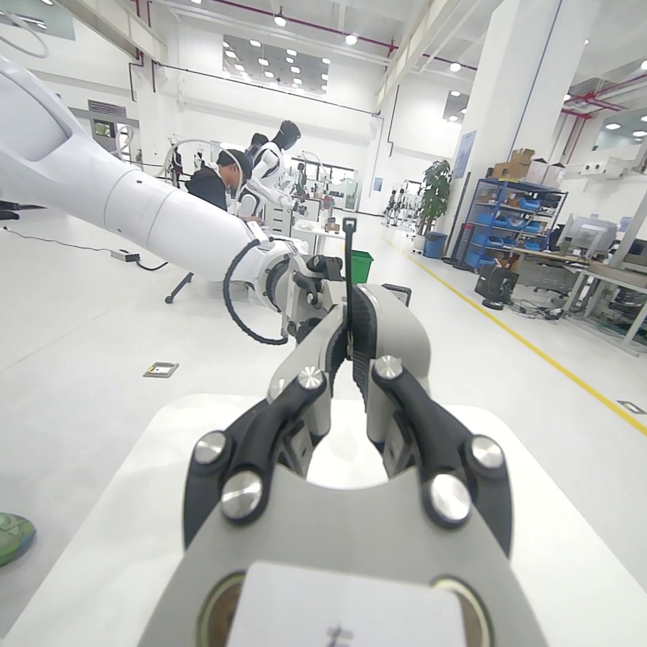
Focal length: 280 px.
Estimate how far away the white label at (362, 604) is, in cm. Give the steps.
Actual span ≈ 3.4 cm
Endpoints: (238, 604), (460, 604)
Apparent span = 460 - 238 = 222 px
Distance from the camera = focal length * actual span / apparent span = 280 * 3.4 / 222 = 4.3 cm
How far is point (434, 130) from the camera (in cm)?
627.9
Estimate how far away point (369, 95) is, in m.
6.21
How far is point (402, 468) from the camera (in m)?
0.07
